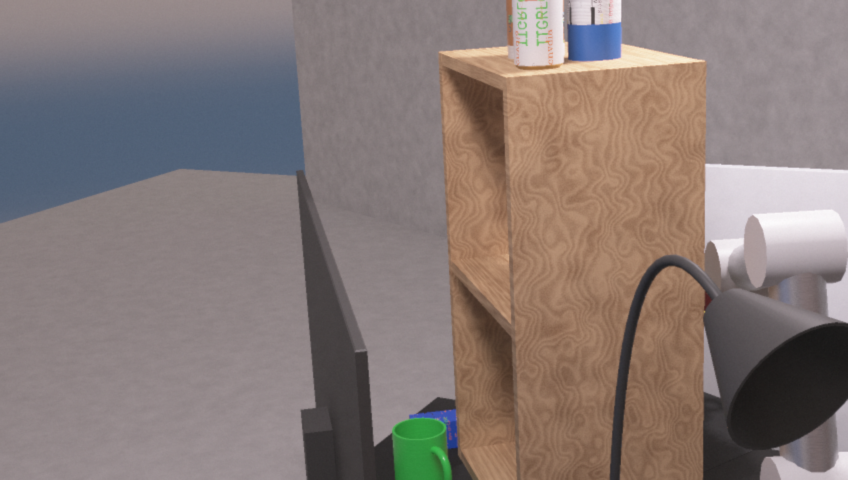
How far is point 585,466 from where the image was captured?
1.309 metres

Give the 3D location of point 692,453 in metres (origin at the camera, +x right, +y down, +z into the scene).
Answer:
(0.309, 0.245, 1.336)

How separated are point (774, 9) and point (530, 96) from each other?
9.483 feet

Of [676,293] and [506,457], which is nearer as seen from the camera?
[676,293]

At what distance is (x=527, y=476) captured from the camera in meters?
1.296

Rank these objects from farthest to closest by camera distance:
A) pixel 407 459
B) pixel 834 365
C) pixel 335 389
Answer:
1. pixel 407 459
2. pixel 335 389
3. pixel 834 365

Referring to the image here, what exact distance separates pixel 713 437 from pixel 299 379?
7.798 ft

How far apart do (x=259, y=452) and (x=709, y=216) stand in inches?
72.13

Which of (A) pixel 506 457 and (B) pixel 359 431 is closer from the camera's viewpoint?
(B) pixel 359 431

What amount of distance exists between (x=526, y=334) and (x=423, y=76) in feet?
13.970

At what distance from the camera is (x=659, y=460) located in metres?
1.328

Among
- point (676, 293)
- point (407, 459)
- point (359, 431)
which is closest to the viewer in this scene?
point (359, 431)

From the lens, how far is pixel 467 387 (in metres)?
1.575

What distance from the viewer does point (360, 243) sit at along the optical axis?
5.513 m

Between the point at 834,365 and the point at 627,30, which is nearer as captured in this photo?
the point at 834,365

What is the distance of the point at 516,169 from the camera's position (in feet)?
3.961

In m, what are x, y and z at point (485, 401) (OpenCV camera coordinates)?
(0.084, 0.220, 1.586)

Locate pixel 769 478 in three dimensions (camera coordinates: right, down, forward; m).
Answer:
(0.363, 0.251, 1.222)

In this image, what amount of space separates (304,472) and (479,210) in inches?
72.11

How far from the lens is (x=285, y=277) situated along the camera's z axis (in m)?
5.024

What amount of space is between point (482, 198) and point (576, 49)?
0.291 metres

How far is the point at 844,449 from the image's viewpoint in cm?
186.3

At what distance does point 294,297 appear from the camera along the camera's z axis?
15.535 feet
